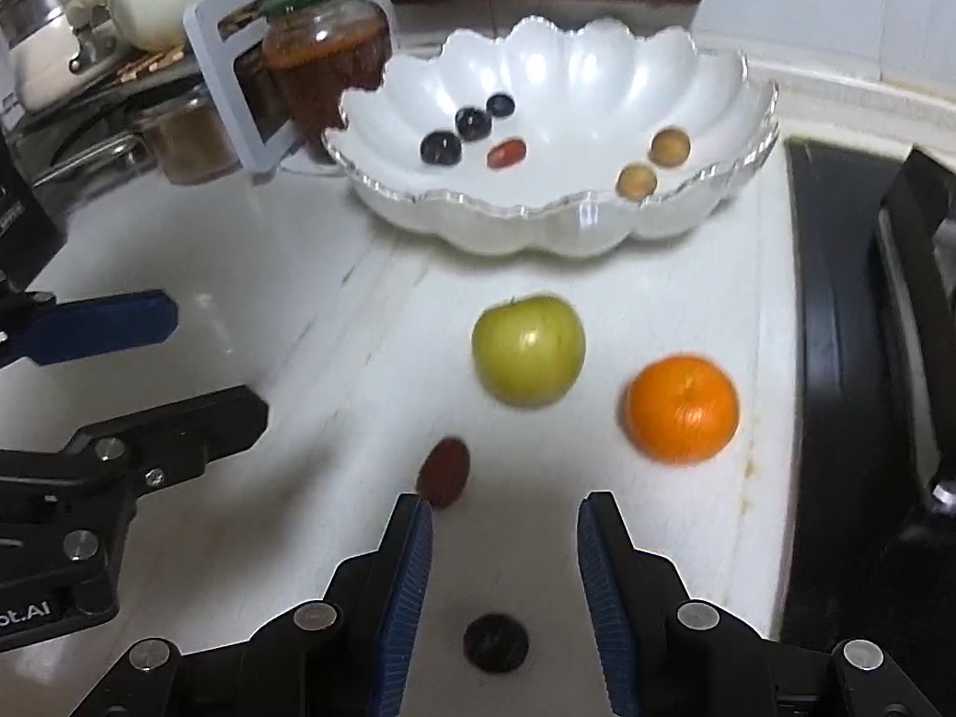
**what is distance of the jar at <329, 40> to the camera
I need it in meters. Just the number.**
0.350

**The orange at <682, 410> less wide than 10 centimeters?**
yes

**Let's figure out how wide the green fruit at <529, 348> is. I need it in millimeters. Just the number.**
46

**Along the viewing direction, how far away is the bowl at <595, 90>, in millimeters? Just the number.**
416

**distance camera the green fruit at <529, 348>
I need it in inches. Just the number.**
8.8

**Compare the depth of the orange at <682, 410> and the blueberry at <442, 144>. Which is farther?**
blueberry

